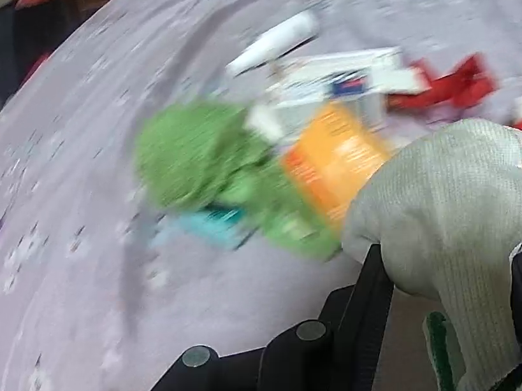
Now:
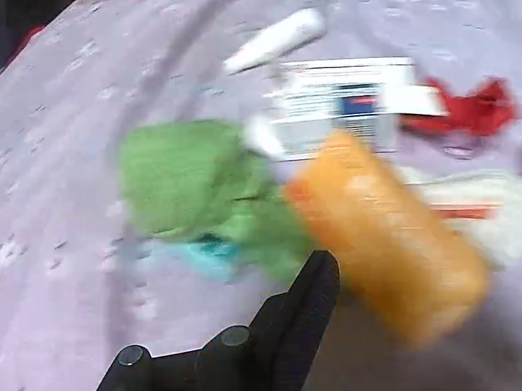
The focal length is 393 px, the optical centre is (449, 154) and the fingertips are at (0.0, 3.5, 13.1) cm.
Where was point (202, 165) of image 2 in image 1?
[207, 139]
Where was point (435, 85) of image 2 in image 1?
[419, 66]
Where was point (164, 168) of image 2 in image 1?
[173, 142]
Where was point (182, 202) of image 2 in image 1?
[189, 173]
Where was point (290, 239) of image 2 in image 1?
[288, 202]
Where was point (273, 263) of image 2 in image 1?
[273, 227]
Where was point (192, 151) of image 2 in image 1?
[198, 127]
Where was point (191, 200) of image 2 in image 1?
[197, 170]
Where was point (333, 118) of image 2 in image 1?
[326, 100]
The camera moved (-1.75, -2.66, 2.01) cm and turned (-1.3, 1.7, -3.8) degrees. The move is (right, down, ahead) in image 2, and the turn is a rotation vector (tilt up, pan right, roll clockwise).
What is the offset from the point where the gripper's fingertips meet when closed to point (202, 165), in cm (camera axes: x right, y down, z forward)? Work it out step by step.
Match in image 1: (207, 139)
Lens distortion: too large to triangulate
Depth: about 15.4 cm
Right of the camera: about -11.3 cm
Down from the camera: about 0.5 cm
Offset = (right, down, depth) - fingertips = (-11.3, 0.5, 15.4) - (0.0, 3.5, 13.1) = (-11.3, -3.0, 2.3) cm
Between the fingers? no
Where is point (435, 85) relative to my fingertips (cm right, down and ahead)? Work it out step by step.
Match in image 1: (419, 66)
Lens distortion: small
Corrected for the turn = (419, 66) rotated by (1.3, -1.7, 3.8) degrees = (413, 54)
Disparity in y = 54 - 85 = -31 px
Pixels from centre = 54 - 154 = -100 px
Depth = (focal length * move down - pixels from centre * move ahead) / disparity = (393 * (-2.66) - (-100) * 2.01) / (-31) = (-1045.38 - (-201)) / (-31) = -844.38 / (-31) = 27.2 cm
Right of the camera = (x - centre x) * depth / focal length = (435 - 449) * 27.2 / 393 = -1.0 cm
Down from the camera = (y - centre y) * depth / focal length = (85 - 154) * 27.2 / 393 = -4.8 cm
Offset = (right, down, depth) - fingertips = (-1.0, -4.8, 27.2) - (0.0, 3.5, 13.1) = (-1.0, -8.3, 14.1) cm
Between the fingers? no
